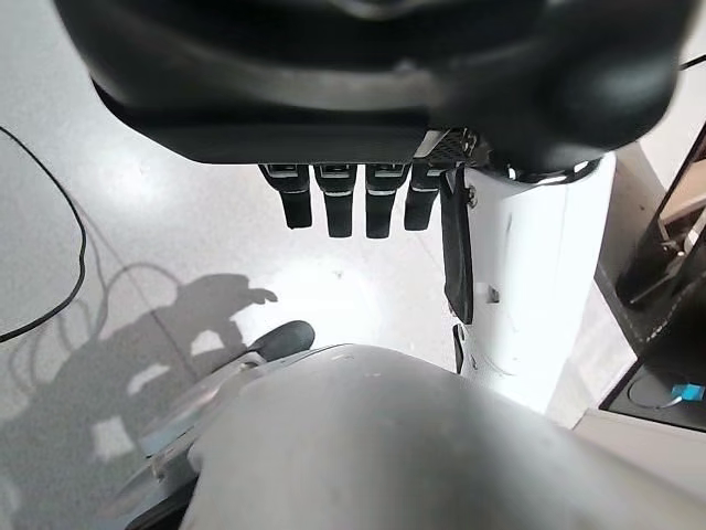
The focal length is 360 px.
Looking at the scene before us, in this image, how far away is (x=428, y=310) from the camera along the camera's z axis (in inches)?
30.32

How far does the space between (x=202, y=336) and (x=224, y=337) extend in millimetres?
37

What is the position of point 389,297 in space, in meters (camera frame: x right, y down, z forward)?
(0.056, 0.078, 0.744)

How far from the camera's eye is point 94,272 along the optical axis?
593 millimetres

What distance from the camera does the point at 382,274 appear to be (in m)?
0.738

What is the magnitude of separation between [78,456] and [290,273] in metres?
0.452

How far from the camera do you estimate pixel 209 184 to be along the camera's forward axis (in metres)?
0.643

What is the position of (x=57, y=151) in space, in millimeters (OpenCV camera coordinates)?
(-493, -176, 577)

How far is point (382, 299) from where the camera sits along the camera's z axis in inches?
29.09

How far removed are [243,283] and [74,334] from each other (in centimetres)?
27.3

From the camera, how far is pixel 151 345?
0.617m

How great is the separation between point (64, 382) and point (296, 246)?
17.06 inches

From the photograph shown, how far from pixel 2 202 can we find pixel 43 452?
0.401m

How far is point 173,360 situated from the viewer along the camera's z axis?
0.627m

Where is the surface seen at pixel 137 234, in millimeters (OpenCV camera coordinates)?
(-385, -44, 611)

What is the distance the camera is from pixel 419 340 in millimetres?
764

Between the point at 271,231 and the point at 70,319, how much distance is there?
0.353m

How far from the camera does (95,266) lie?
0.593 m
